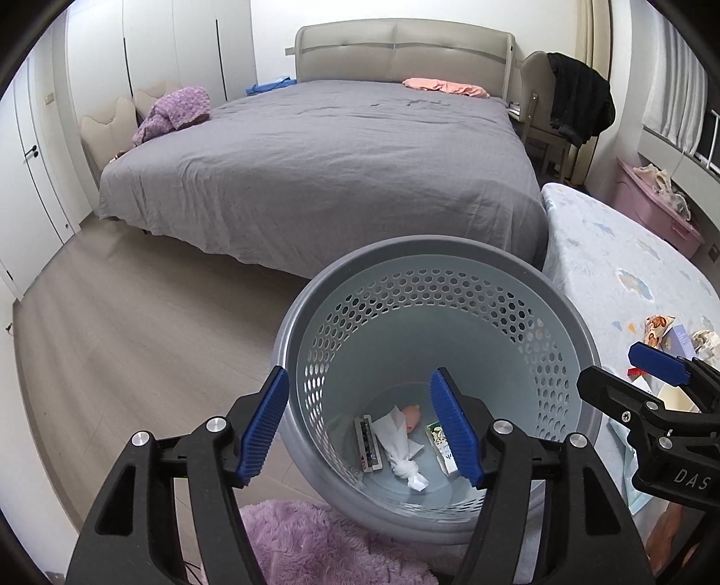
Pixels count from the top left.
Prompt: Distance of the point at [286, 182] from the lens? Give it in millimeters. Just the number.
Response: 439

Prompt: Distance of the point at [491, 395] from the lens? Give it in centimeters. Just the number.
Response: 31.6

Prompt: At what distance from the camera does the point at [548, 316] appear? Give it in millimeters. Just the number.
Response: 220

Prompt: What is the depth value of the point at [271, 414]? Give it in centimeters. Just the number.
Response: 9.2

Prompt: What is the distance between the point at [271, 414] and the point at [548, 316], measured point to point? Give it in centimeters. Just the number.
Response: 24.9

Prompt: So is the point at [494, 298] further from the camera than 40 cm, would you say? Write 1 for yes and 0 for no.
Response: 0

